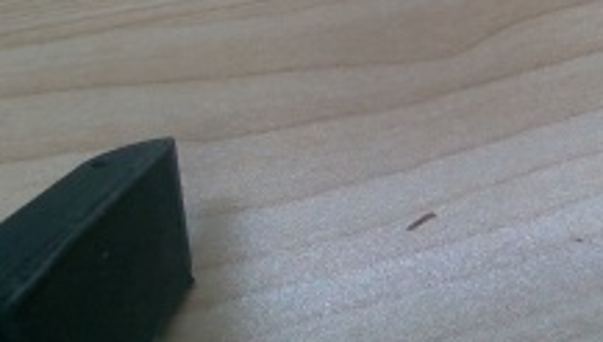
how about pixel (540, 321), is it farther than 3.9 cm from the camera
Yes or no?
Yes.
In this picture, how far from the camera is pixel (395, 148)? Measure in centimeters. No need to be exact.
11 cm.
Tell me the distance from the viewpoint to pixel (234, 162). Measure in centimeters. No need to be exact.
11 cm.
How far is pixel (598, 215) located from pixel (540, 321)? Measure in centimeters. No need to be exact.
2 cm.
